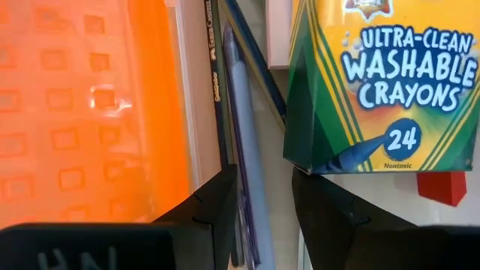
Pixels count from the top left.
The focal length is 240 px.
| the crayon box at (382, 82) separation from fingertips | 6.0 cm |
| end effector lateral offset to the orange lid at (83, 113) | 8.7 cm to the left |
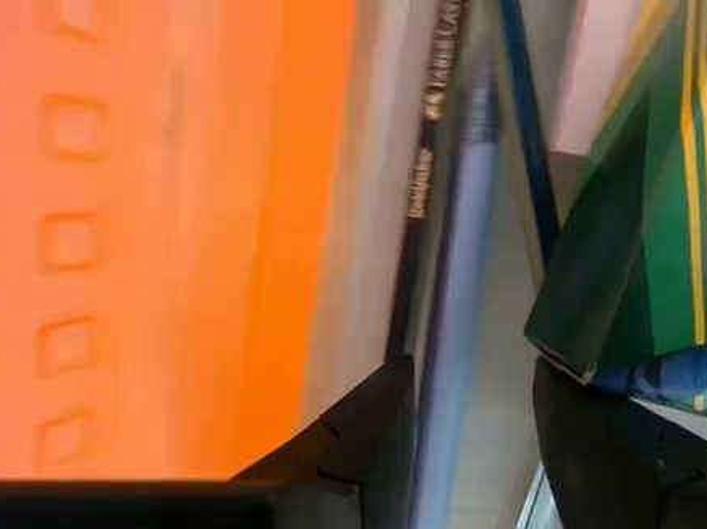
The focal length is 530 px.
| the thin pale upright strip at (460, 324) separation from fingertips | 1.8 cm |
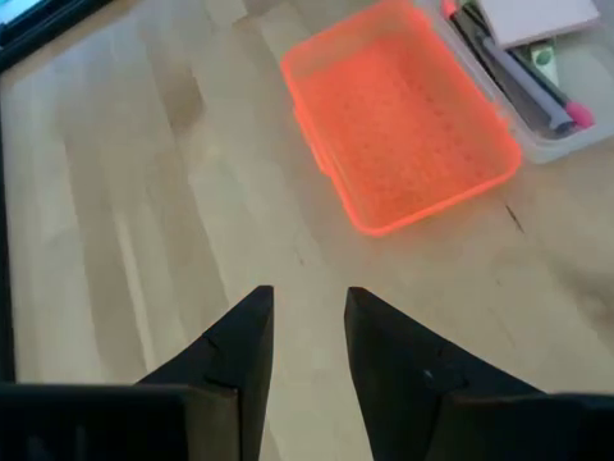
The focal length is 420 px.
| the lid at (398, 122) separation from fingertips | 30.8 cm |
